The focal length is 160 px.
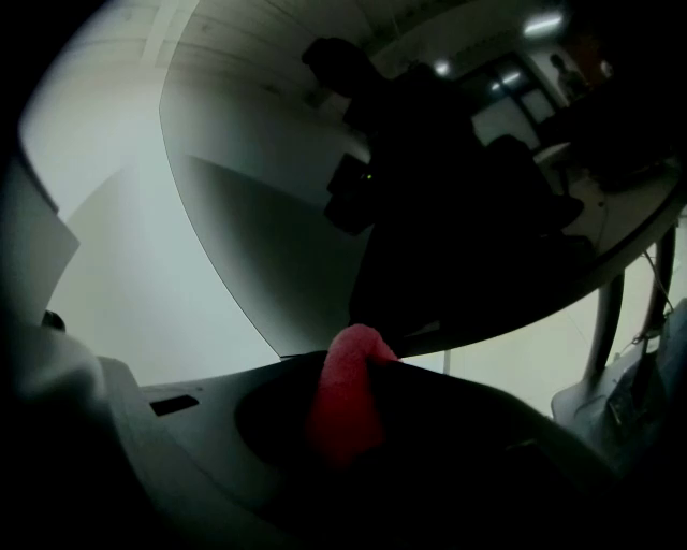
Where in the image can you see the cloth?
(349, 377)

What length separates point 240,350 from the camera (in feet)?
0.927

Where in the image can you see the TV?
(429, 194)

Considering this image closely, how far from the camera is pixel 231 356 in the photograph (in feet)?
0.873
